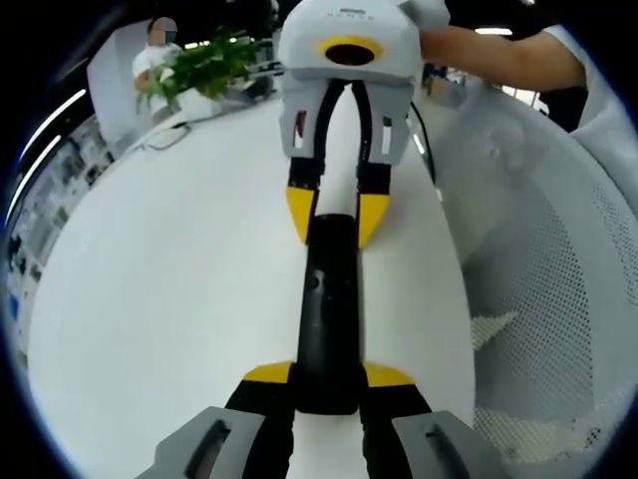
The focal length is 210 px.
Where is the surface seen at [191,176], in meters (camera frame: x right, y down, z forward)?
(-0.221, -0.130, 0.268)

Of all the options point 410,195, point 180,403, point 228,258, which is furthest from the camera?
point 410,195

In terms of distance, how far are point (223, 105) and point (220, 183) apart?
45.7 centimetres

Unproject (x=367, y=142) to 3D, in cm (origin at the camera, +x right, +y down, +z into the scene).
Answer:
(2.6, -7.9, 12.8)

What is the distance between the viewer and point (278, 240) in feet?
0.602

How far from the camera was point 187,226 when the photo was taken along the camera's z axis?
20.1 cm

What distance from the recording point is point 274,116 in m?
0.405

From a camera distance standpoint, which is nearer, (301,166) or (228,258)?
(301,166)

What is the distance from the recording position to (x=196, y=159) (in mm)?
305

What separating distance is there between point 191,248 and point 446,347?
242 millimetres

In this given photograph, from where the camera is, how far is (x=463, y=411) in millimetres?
97

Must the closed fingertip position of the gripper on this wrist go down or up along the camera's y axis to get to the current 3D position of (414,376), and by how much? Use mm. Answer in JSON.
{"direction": "down", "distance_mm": 29}

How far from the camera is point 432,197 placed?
0.216 meters

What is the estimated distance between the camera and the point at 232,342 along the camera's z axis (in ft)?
0.434

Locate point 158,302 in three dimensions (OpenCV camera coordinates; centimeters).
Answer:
(-16.3, 4.3, 14.8)

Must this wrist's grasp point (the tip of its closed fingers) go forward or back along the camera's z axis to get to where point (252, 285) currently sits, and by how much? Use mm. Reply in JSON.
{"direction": "forward", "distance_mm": 34}

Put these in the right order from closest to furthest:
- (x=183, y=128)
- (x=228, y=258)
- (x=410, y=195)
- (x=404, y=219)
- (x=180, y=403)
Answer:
(x=180, y=403), (x=228, y=258), (x=404, y=219), (x=410, y=195), (x=183, y=128)

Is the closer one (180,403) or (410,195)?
(180,403)

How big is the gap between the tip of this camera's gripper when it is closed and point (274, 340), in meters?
0.038

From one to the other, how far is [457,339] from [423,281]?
0.179ft

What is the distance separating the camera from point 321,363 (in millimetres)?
107

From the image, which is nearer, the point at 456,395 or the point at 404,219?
the point at 456,395

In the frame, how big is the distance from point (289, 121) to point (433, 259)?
0.157 meters

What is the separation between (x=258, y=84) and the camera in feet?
1.559

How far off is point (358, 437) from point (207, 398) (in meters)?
0.106

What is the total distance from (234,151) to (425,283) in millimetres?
344

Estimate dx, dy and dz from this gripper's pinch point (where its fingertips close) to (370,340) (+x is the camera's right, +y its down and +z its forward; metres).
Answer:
(0.030, 0.006, 0.009)
